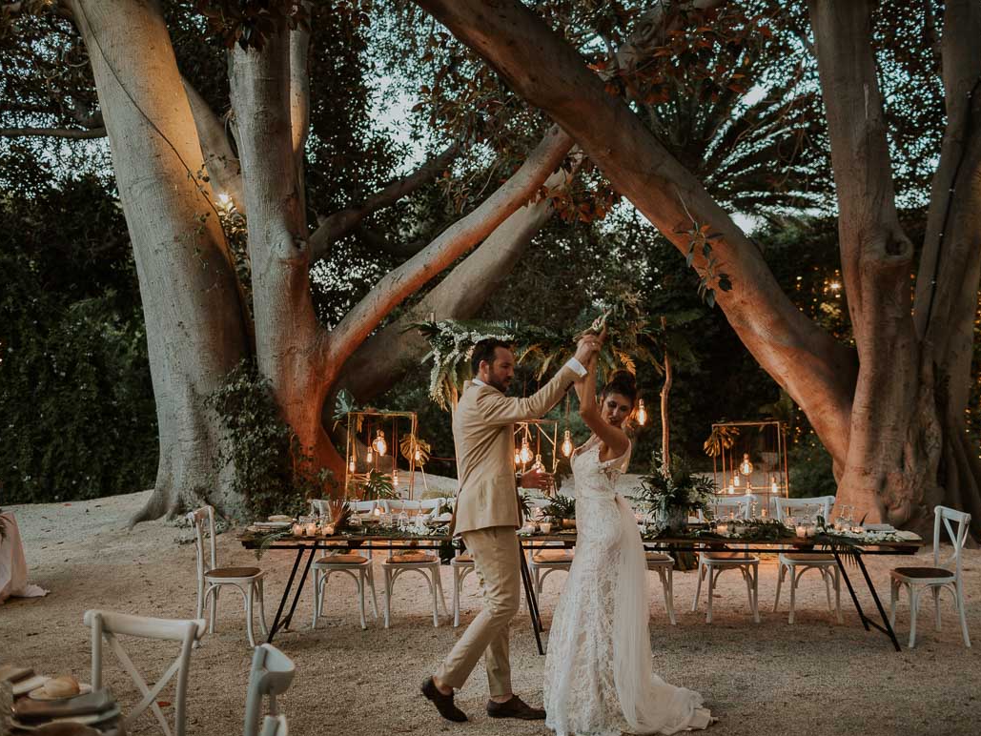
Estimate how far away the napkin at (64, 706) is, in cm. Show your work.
Edges: (13, 714), (115, 701)
Actual span ~ 24.8 cm
Apparent span = sqrt((115 - 13)**2 + (714 - 701)**2) = 103 px
Focal length ~ 850 px
Depth = focal length * actual span / apparent span = 850 * 24.8 / 103 = 204.7 cm
